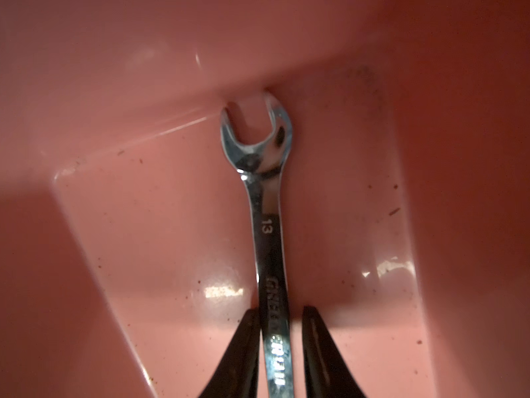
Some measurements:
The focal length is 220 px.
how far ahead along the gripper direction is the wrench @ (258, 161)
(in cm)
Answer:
1.7 centimeters.
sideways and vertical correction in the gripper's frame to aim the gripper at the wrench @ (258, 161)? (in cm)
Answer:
Left: 0.8 centimeters / up: 6.1 centimeters.
